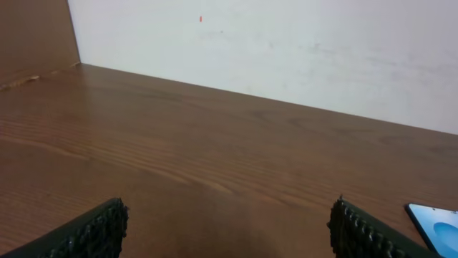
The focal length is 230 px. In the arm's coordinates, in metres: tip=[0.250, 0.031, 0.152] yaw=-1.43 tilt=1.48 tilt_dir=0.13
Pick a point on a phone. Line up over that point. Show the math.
Phone: pixel (434, 221)
Spot straight below the gripper: below the picture
Offset right in the picture ≈ 0.301 m
Offset up in the picture ≈ 0.139 m
Picture right, in the arm's axes = (cos(yaw), sin(yaw)) = (cos(-1.43), sin(-1.43)) = (0.140, -0.990)
Picture up, in the arm's axes = (-sin(yaw), cos(yaw)) = (0.990, 0.140)
Move = offset right × picture right + offset up × picture up = 0.301 × (0.140, -0.990) + 0.139 × (0.990, 0.140) = (0.180, -0.279) m
New position = tip + move = (0.250, 0.031) + (0.180, -0.279) = (0.430, -0.248) m
Distance to move = √(0.180² + (-0.279)²) = 0.332 m
Lined up to begin with (within 0.02 m)? 0.332 ≥ 0.02, so no
